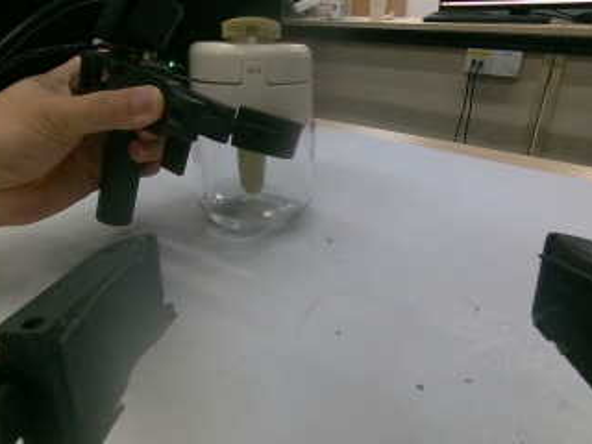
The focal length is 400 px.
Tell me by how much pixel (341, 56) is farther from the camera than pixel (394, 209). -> Around 1.26 metres
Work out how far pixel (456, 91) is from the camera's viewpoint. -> Around 1.40 metres
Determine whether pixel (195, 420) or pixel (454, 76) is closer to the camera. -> Pixel (195, 420)
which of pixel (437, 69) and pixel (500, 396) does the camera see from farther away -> Pixel (437, 69)
